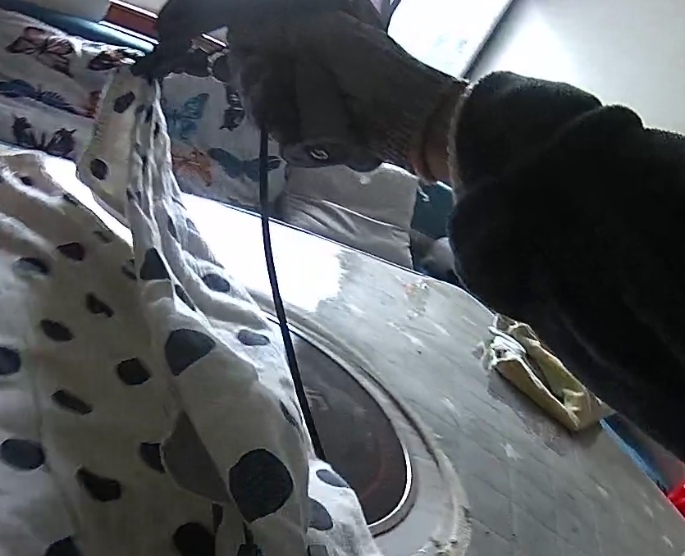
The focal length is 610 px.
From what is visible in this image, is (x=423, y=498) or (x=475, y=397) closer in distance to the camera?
(x=423, y=498)

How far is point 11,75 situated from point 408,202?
151.6cm

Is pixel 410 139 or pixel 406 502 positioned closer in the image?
pixel 410 139

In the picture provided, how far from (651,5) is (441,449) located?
3038mm

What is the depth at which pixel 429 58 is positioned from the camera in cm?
328.7

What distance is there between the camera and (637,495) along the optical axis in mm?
624

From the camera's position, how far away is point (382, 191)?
233.5 centimetres

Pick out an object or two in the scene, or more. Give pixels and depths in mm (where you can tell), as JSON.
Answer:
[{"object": "garment", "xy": [83, 344], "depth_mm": 318}, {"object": "crumpled yellowish cloth", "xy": [534, 368], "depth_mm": 738}, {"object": "thin black cable", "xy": [281, 311]}]

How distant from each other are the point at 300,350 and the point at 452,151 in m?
0.225

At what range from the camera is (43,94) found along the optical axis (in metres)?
1.540

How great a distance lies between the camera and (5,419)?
9.11 inches

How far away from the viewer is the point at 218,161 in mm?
1943

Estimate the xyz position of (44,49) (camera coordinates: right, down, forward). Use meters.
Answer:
(-0.827, -0.712, 1.548)

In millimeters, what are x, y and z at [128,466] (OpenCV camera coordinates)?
(-94, 81, 247)

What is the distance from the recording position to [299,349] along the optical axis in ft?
1.517

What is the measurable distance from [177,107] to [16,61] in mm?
527

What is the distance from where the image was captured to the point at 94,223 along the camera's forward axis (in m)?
0.439

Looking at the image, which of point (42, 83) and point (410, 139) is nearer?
point (410, 139)
